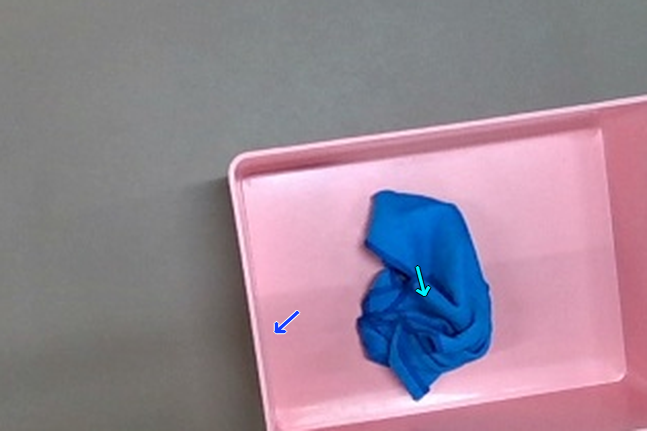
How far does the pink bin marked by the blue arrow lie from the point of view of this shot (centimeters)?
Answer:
65.1cm.
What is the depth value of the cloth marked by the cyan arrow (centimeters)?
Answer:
60.6cm.
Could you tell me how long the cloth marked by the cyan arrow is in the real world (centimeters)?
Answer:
15.8cm.
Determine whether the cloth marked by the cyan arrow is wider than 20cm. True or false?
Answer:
False.
